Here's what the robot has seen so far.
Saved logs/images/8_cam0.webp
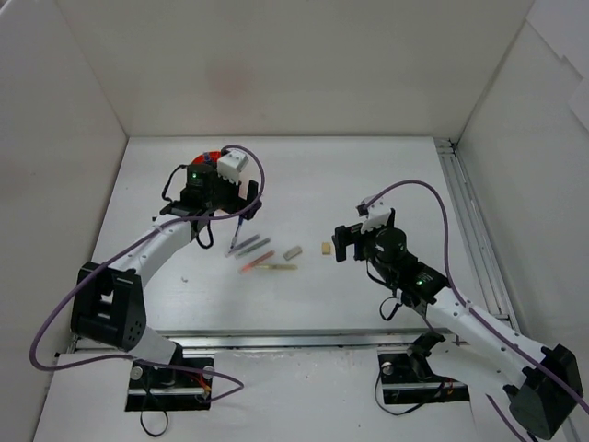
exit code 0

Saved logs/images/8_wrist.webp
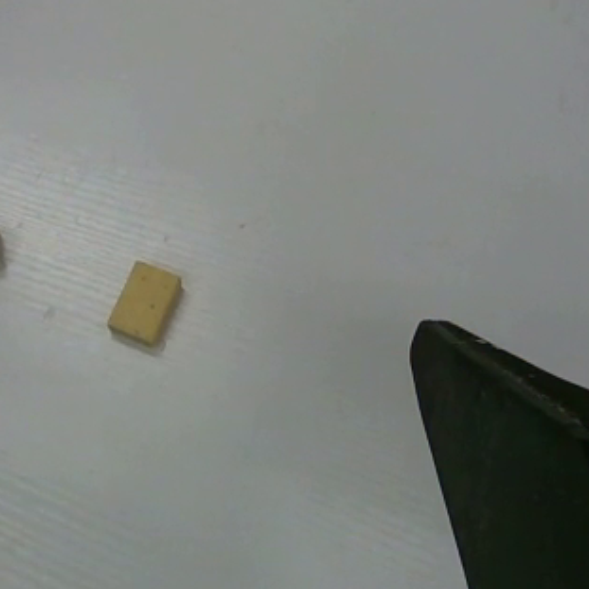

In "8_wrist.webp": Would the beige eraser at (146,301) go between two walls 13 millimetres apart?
No
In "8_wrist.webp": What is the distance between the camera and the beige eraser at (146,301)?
323 millimetres
